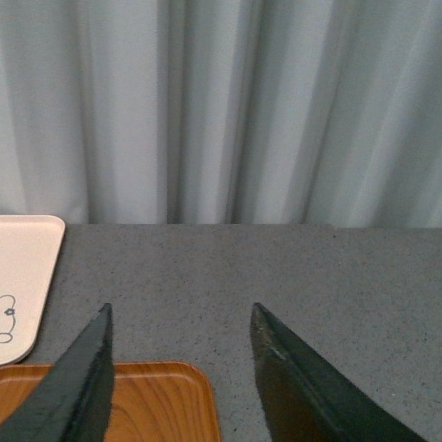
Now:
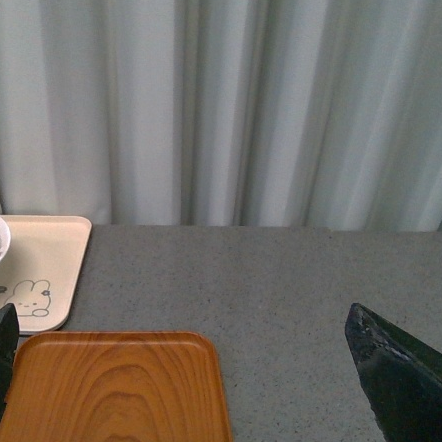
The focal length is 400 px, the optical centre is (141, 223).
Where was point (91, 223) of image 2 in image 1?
[65, 223]
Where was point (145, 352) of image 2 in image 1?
[127, 389]
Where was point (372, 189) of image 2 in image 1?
[381, 182]
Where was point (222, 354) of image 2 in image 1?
[218, 388]
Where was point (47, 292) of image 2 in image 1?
[11, 311]
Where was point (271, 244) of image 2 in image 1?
[269, 245]
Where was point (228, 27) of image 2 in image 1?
out of view
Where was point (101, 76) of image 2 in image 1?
[71, 53]
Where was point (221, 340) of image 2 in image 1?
[216, 369]
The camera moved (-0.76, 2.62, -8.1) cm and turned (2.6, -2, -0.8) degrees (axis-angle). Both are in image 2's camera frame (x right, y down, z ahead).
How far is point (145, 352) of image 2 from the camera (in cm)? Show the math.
Same point in image 1: (127, 389)
Lens distortion: small
With the camera's turn undone = (127, 389) rotated by (-2.6, 2, 0.8) degrees = (138, 410)
Shift in y = 410 - 352 = 58 px
Pixels from centre = 410 - 223 = 187 px
Depth = (focal length × move down - pixels from centre × move ahead) / shift = (400 × 2.62 - 187 × (-8.1)) / 58 = (1048 - (-1514.7)) / 58 = 2562.7 / 58 = 44.2 cm
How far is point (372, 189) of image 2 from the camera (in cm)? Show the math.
Same point in image 1: (381, 182)
Lens distortion: small
With the camera's turn undone = (381, 182) rotated by (-2.6, 2, 0.8) degrees = (400, 203)
Shift in x = 400 - 372 = 28 px
Pixels from centre = 400 - 141 = 259 px
Depth = (focal length × move right - pixels from centre × move ahead) / shift = (400 × (-0.76) - 259 × (-8.1)) / 28 = (-304 - (-2097.9)) / 28 = 1793.9 / 28 = 64.1 cm
